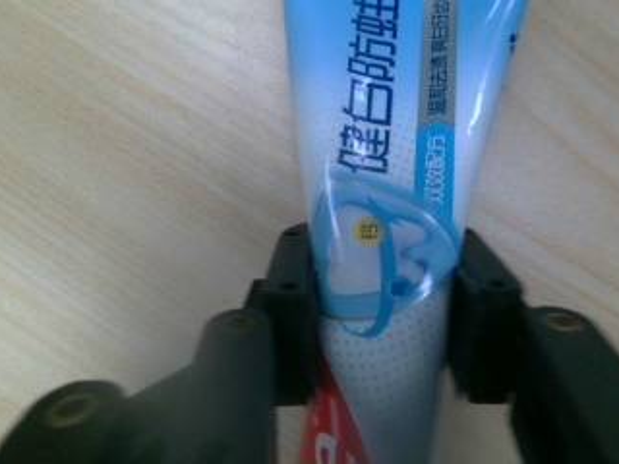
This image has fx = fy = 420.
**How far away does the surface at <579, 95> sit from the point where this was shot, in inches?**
approx. 4.2 inches

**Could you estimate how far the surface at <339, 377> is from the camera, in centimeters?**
approx. 8.0 centimeters

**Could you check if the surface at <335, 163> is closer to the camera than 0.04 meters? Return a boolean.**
false

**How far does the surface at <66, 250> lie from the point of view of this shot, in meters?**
approx. 0.118 meters

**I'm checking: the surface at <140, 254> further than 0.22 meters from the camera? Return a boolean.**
false

